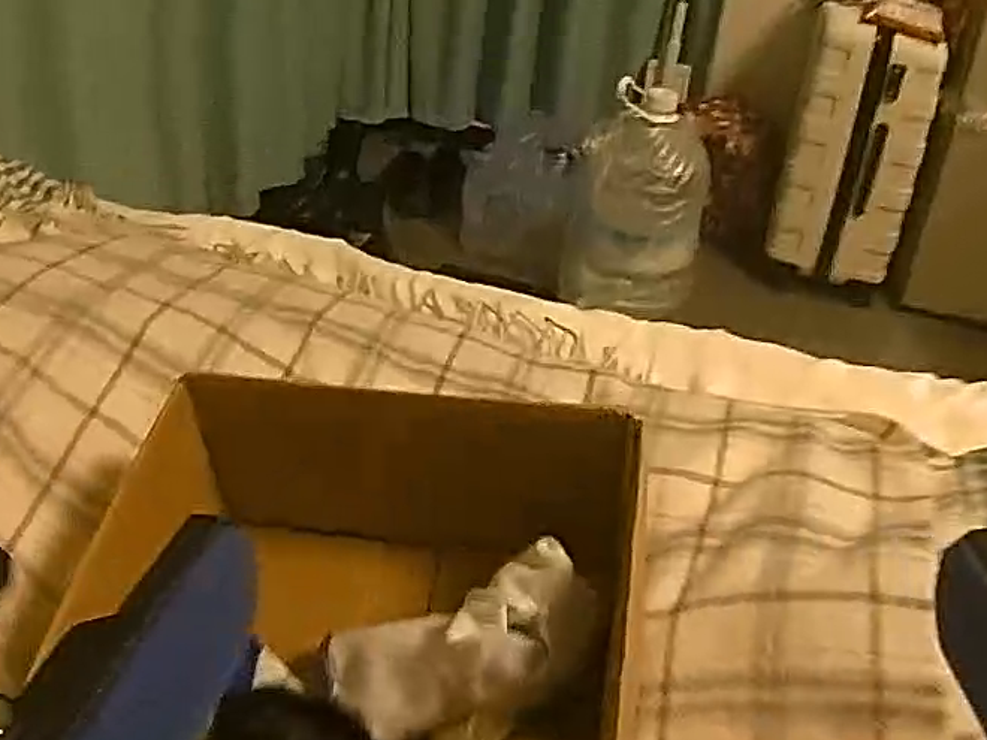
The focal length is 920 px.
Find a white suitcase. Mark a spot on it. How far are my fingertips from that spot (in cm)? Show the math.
Where the fingertips would meet: at (607, 527), depth ≈ 12.9 cm
White suitcase: at (862, 124), depth ≈ 184.8 cm
Forward = object depth − fingertip depth = 184.8 − 12.9 = 171.9 cm
Right of the fingertips ≈ 54.3 cm
Down from the fingertips ≈ -34.5 cm
Total distance = √(forward² + right² + down²) = √(171.9² + 54.3² + (-34.5)²) = 183.5 cm
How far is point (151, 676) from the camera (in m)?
0.088
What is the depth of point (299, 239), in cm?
82.2
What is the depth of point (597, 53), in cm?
235.4
